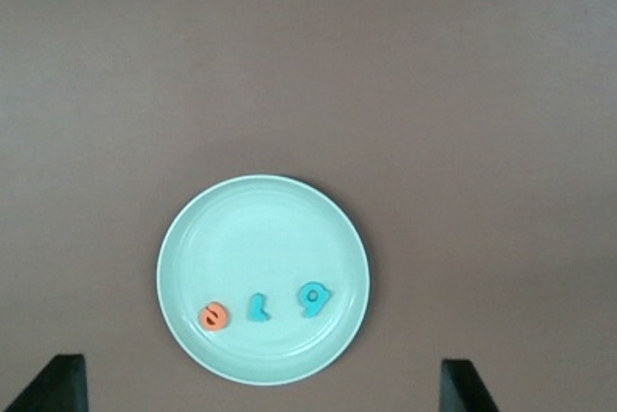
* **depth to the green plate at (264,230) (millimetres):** 577
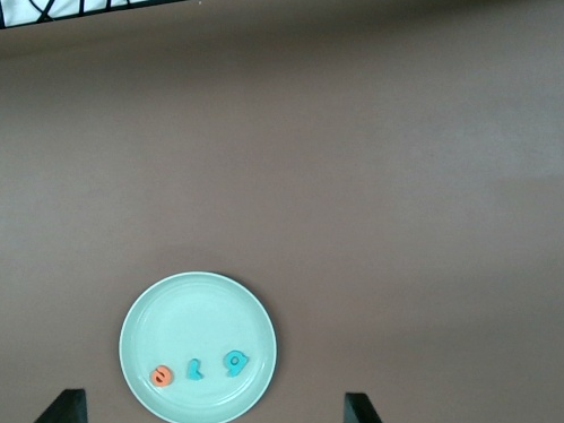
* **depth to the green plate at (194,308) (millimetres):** 570
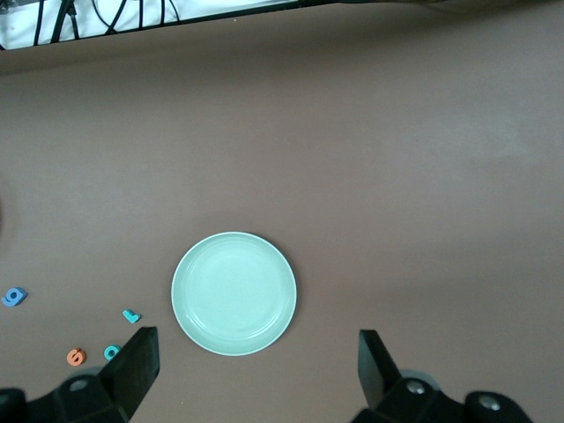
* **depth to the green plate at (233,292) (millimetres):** 561
